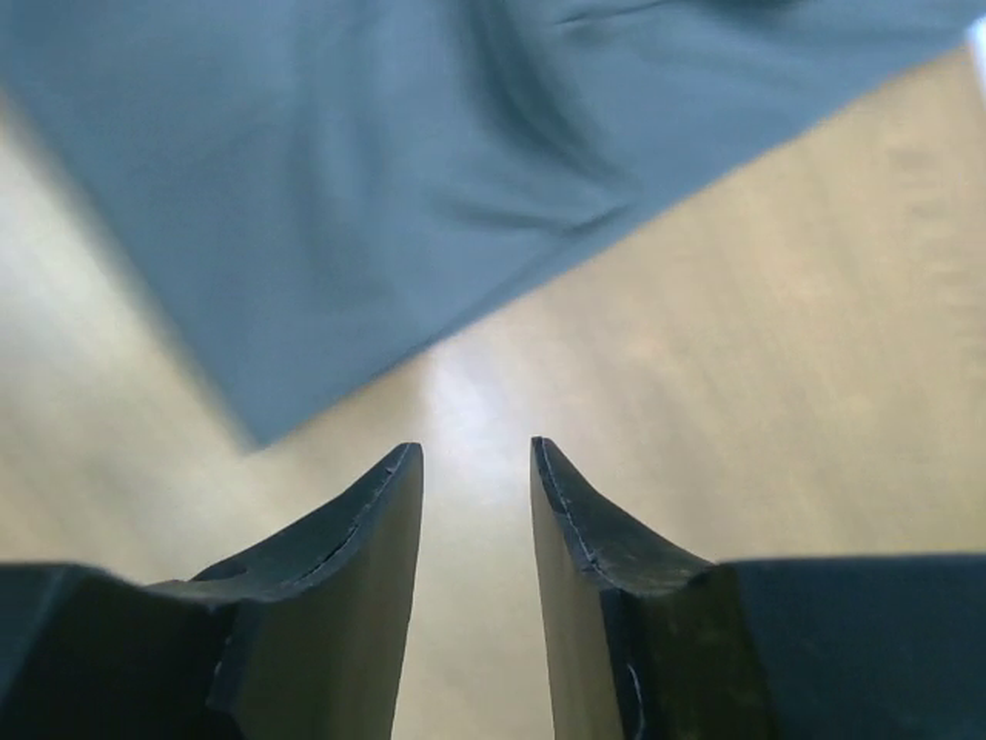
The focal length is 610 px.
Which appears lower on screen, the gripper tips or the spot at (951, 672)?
The spot at (951, 672) is lower in the picture.
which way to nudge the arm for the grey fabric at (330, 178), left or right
Left for the grey fabric at (330, 178).
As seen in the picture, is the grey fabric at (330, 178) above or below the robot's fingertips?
In the picture, the grey fabric at (330, 178) is above the robot's fingertips.
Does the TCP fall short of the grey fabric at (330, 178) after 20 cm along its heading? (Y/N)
N
